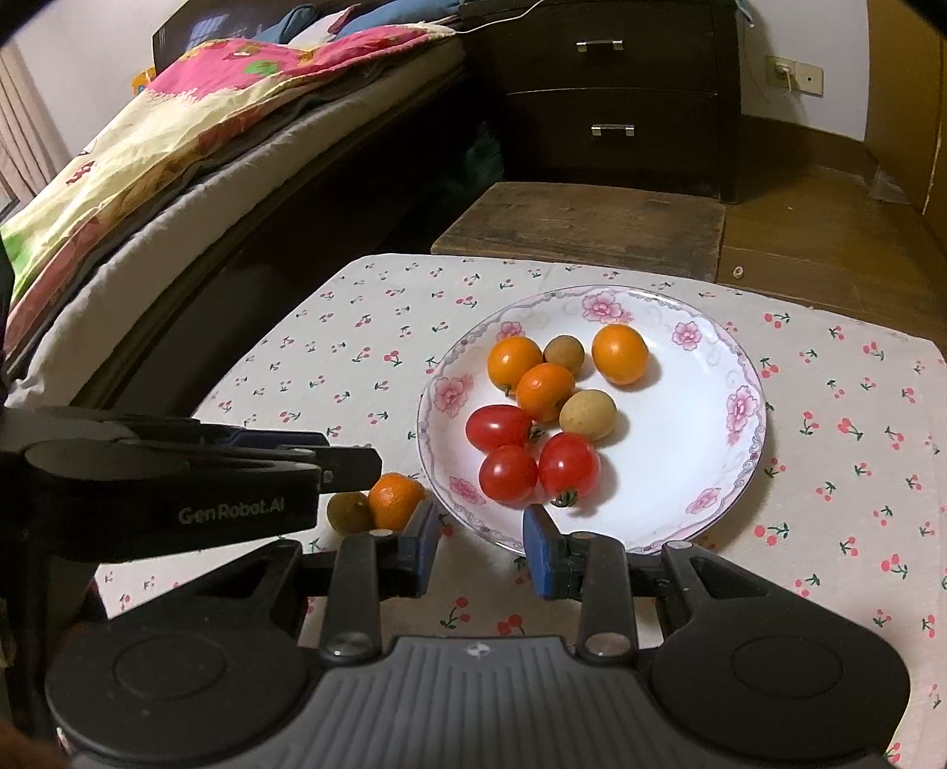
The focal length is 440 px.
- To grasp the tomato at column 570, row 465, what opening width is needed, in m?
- 0.030 metres
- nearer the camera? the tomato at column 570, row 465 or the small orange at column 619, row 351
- the tomato
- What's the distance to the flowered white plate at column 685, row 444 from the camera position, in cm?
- 21.6 centimetres
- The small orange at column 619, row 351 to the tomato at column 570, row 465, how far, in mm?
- 80 millimetres
